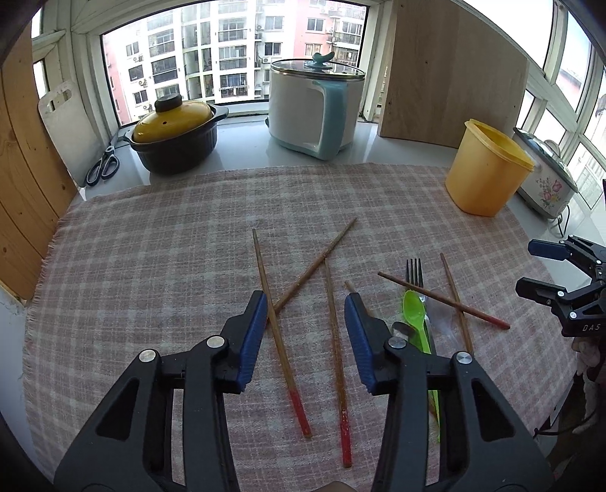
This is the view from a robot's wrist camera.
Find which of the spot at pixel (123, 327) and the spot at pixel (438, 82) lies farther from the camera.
spot at pixel (438, 82)
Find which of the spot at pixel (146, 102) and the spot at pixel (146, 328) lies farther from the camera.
spot at pixel (146, 102)
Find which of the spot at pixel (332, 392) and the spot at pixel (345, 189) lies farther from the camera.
spot at pixel (345, 189)
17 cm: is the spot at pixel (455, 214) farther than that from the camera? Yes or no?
Yes.
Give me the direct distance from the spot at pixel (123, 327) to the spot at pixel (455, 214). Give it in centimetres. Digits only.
49.9
